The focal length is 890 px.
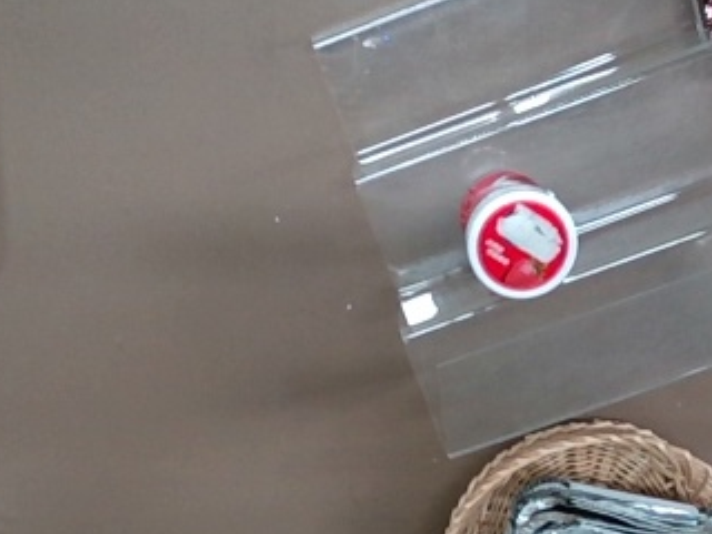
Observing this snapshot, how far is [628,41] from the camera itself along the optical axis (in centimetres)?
54.4

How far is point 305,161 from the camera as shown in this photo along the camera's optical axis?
0.574 metres

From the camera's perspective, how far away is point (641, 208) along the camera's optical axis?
56.8 cm

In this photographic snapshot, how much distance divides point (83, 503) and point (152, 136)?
0.266m

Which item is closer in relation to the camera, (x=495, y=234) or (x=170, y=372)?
(x=495, y=234)

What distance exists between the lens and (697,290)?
49.5 centimetres

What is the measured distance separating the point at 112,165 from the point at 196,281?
8.8 cm

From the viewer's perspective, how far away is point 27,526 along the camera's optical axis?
0.645m

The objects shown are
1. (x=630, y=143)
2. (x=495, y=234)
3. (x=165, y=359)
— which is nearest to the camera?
(x=495, y=234)

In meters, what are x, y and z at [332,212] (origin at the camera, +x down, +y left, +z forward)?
(-0.035, 0.014, 0.581)

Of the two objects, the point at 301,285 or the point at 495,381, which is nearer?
the point at 495,381

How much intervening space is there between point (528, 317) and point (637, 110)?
0.149m

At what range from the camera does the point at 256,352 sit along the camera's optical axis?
60.6 cm

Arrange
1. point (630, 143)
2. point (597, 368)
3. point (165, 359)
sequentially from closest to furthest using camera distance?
point (597, 368), point (630, 143), point (165, 359)

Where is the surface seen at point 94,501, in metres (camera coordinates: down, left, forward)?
(0.168, 0.185, 0.639)

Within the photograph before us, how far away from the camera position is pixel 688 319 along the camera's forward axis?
19.65 inches

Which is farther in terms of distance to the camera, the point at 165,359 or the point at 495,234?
the point at 165,359

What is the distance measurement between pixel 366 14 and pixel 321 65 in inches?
1.60

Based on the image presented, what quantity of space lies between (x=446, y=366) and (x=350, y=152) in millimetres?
148

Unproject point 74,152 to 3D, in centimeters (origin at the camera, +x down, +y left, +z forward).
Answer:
(-7.0, 17.4, 58.1)

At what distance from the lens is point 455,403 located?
518 mm

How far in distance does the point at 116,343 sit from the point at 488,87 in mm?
297

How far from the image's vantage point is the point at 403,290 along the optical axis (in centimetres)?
58.2
